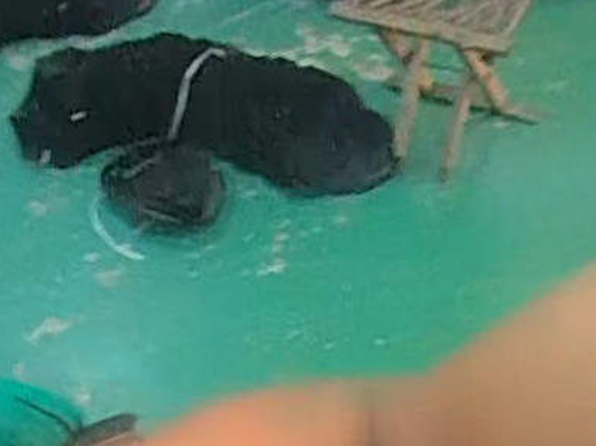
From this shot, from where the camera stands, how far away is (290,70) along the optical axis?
1.537m

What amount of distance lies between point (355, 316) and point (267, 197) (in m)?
0.265

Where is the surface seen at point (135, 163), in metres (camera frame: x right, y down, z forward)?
(-0.267, -0.098, 1.540)

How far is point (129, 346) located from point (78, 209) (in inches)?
10.15

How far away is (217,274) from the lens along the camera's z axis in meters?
1.415

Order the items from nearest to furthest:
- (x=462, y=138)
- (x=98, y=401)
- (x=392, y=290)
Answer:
(x=98, y=401)
(x=392, y=290)
(x=462, y=138)

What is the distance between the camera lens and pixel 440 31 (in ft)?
4.631

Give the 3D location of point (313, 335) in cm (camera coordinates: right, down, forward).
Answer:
(2.2, 16.1, 135.6)

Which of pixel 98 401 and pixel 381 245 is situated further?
pixel 381 245

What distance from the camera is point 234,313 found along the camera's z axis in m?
1.385

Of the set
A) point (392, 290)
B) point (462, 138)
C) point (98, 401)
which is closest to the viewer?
point (98, 401)

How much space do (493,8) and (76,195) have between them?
27.23 inches

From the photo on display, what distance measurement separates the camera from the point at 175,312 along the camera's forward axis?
1376mm

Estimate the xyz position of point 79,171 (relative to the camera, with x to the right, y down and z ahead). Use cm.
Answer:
(-35.4, -8.4, 151.5)

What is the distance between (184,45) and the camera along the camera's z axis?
5.032ft

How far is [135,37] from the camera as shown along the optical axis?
165.5cm

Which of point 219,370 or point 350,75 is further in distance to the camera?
point 350,75

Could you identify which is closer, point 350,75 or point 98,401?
point 98,401

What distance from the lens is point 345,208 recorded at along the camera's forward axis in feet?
4.878

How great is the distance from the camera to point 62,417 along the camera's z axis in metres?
1.125

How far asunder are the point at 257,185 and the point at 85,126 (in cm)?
29.7

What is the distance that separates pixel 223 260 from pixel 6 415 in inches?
17.12

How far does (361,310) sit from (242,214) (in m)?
0.259
